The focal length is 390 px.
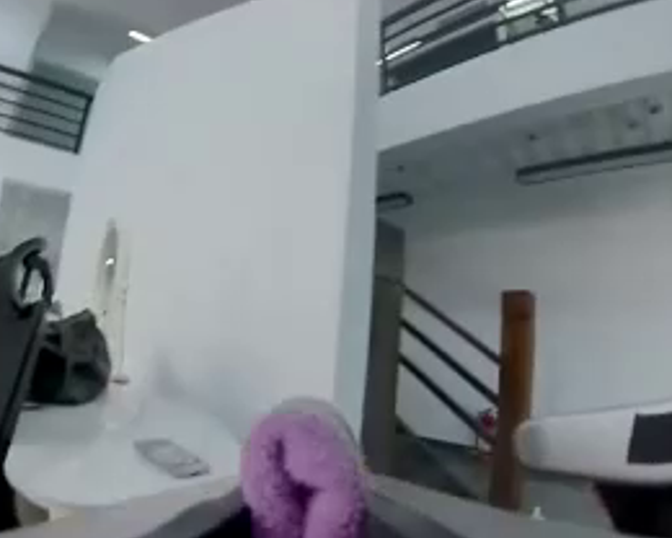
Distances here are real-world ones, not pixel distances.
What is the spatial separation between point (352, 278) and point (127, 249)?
137.7 centimetres

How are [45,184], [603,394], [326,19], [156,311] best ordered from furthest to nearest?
[45,184]
[603,394]
[156,311]
[326,19]

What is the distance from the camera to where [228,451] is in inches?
27.78

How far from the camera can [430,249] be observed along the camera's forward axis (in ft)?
10.065

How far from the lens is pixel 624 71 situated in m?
1.462

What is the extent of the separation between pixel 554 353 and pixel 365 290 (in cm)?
209.1

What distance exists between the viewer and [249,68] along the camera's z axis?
1252mm

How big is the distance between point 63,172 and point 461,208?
3634 millimetres

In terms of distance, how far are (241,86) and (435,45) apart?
6.015ft

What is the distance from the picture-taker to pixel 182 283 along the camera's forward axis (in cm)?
128.4

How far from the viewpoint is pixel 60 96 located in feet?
10.903

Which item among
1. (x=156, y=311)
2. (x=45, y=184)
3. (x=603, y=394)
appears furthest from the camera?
(x=45, y=184)

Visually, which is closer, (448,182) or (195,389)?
(195,389)

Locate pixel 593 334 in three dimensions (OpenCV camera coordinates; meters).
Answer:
(1.631, 0.399, 2.240)

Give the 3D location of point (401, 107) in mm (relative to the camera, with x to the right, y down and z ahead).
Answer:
(414, -993, 2308)

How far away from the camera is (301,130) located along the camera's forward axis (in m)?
0.999

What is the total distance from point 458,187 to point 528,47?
131.0 centimetres

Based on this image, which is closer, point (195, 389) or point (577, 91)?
point (195, 389)

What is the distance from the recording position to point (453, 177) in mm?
3016

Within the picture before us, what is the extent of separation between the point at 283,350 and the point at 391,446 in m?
0.367

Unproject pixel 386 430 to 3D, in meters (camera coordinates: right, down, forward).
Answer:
(0.128, 0.394, 0.907)

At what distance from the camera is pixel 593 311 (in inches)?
89.22

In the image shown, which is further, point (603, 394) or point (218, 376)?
point (603, 394)
